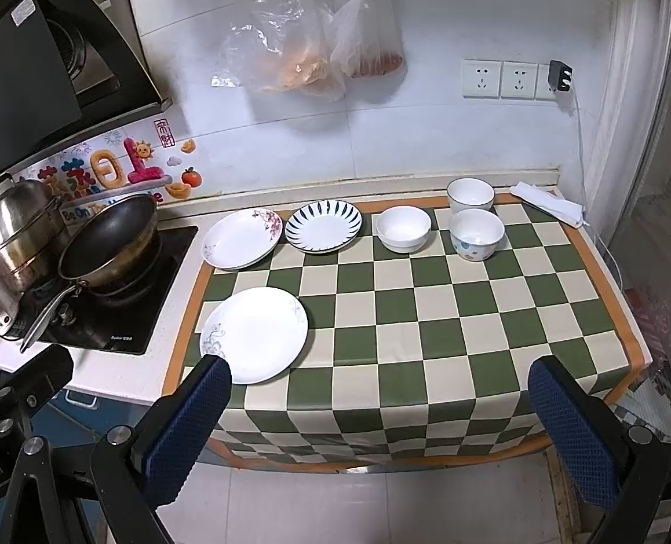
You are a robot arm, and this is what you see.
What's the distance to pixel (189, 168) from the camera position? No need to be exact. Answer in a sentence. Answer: I'd say 0.90 metres.
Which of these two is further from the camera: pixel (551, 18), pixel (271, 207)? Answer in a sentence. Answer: That would be pixel (271, 207).
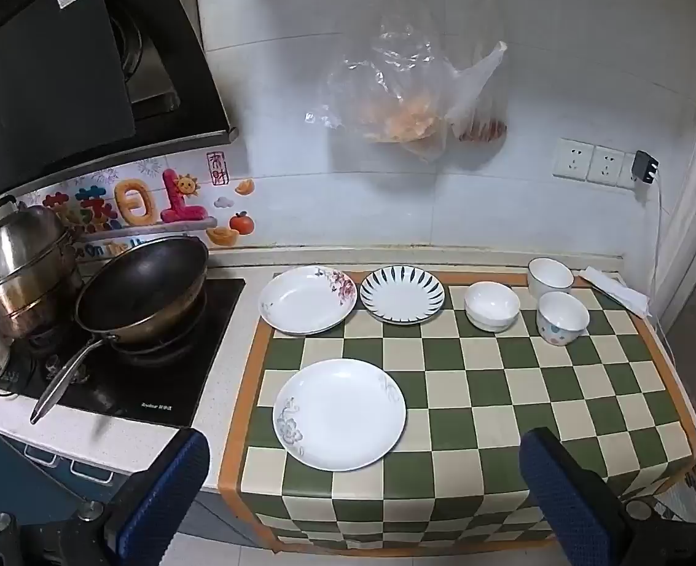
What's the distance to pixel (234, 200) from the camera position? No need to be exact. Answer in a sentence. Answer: I'd say 0.84 metres.
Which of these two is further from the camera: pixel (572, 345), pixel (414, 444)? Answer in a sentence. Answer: That would be pixel (572, 345).
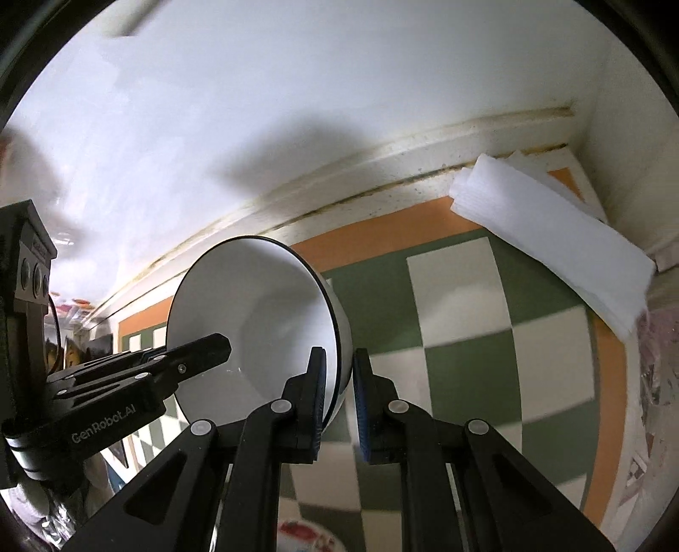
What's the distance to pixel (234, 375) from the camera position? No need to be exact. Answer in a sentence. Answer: I'd say 0.16 metres.
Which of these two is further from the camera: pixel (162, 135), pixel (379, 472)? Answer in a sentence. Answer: That would be pixel (379, 472).
